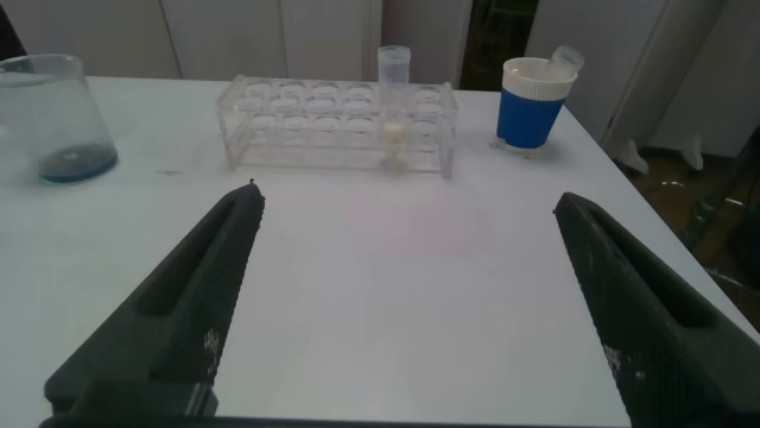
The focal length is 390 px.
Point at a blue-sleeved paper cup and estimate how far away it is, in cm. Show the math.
Position in the image: (534, 93)
Endpoints: (531, 151), (541, 59)
Size in pixels = √((541 − 531)² + (151 − 59)²) = 93 px
Real size ≈ 10.6 cm
Distance from the camera = focal length × real size ÷ size in pixels = 390 × 10.6 ÷ 93 = 44.5 cm
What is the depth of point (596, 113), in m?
1.530
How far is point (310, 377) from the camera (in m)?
0.241
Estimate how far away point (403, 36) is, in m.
1.205
